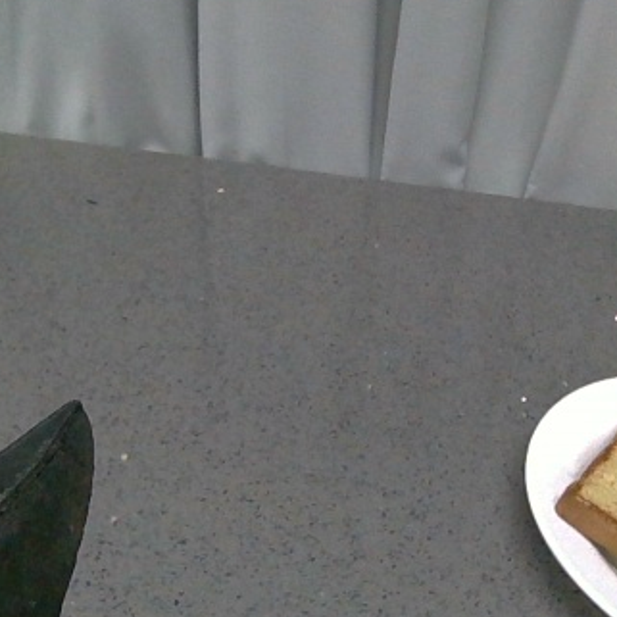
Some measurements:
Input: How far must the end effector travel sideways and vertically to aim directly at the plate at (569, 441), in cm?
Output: right by 12.3, down by 22.6
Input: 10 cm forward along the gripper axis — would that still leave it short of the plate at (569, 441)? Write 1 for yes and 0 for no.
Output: 1
